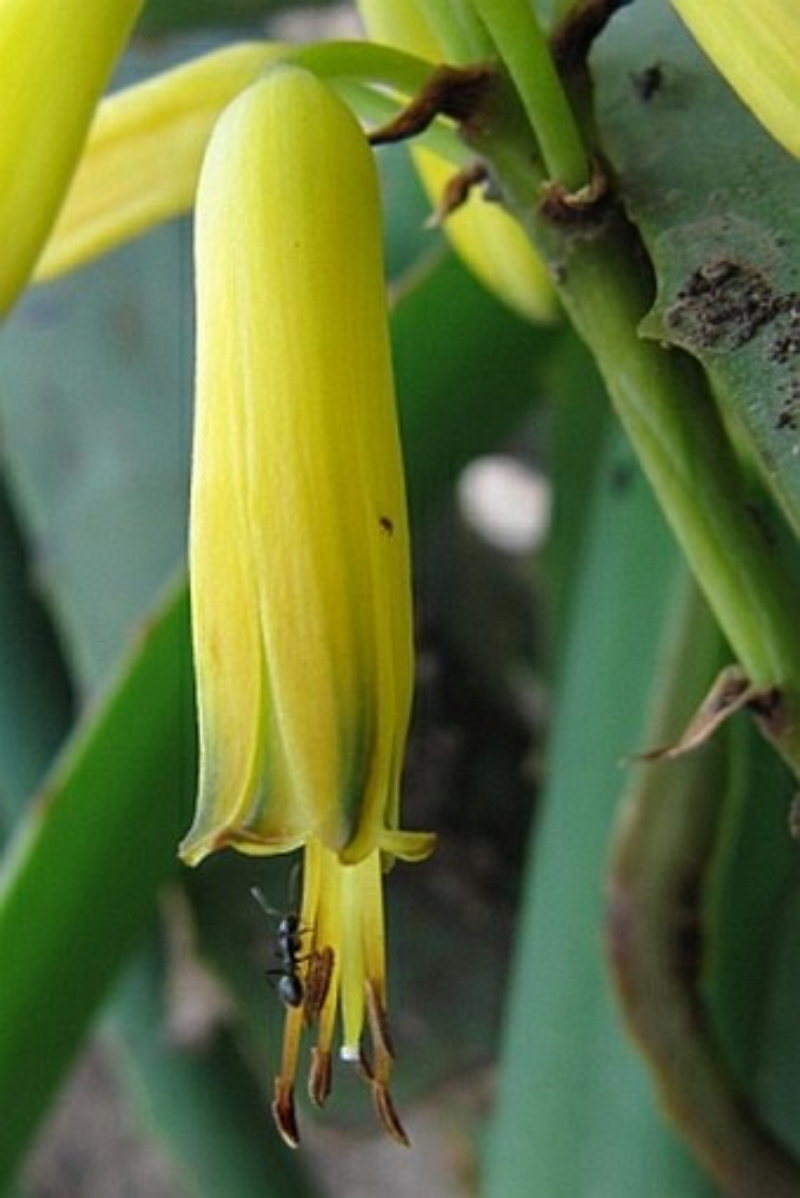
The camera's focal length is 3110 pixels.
1. How far away from the viewer does the black ant sit (cm)?
11.0
2. What gripper opening do I need for the flower tube at pixel (304, 547) (cm)?
0.7
3. Along the viewing direction, how far away is the flower tube at pixel (304, 547) (cm)?
10.4
4. What is the real-world size of the flower tube at pixel (304, 547) at its longest (cm)?
3.6
